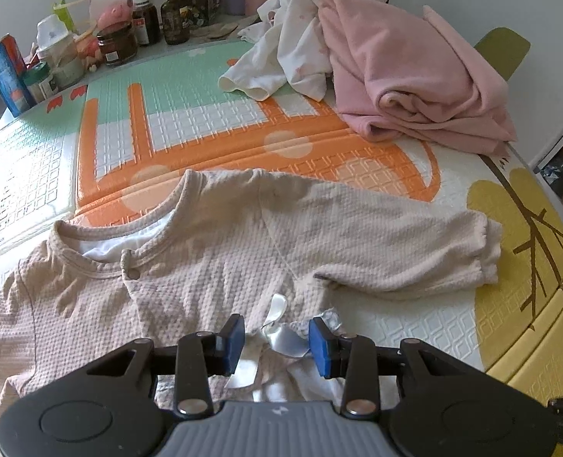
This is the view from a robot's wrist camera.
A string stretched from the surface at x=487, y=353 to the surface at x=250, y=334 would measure 20cm.
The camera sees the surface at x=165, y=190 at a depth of 23cm.
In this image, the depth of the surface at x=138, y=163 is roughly 26cm.
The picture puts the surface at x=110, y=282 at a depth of 18cm.
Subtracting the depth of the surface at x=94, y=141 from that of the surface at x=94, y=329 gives -11cm.
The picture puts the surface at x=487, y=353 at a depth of 18cm.
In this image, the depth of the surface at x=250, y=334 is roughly 17cm.
